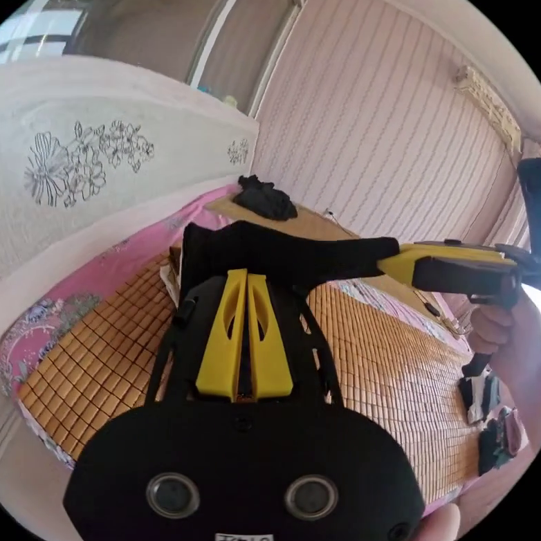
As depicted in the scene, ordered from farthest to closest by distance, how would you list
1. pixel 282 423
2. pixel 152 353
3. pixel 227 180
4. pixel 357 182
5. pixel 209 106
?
pixel 357 182 > pixel 227 180 > pixel 209 106 > pixel 152 353 > pixel 282 423

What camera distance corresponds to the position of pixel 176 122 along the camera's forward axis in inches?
23.72

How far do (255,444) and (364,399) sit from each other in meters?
0.655

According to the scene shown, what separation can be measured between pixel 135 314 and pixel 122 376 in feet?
0.559

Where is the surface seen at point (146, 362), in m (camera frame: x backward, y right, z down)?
(-0.353, -0.276, 0.212)

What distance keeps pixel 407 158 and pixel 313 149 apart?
950 mm

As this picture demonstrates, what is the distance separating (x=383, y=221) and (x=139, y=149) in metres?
2.168

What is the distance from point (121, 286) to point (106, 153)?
40.5 centimetres

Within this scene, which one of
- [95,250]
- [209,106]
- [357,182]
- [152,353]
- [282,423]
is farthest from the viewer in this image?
[357,182]

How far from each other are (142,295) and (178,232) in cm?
38.2

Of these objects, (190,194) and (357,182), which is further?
(357,182)

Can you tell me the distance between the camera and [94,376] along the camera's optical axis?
10.52 inches

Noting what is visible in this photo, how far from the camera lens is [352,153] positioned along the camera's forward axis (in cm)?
158.6

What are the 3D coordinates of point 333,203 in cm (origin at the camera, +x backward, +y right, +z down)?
(-190.1, 66.5, -68.4)

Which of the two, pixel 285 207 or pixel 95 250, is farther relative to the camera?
pixel 285 207

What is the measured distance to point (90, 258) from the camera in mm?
463

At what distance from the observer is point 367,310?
891 millimetres

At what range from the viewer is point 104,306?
0.392m

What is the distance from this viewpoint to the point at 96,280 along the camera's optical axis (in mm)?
432

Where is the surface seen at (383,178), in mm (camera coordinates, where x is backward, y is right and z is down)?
(-1637, 1142, -901)

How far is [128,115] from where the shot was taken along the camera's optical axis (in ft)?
1.234

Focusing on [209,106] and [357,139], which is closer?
[209,106]

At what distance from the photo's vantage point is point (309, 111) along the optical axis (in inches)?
56.81
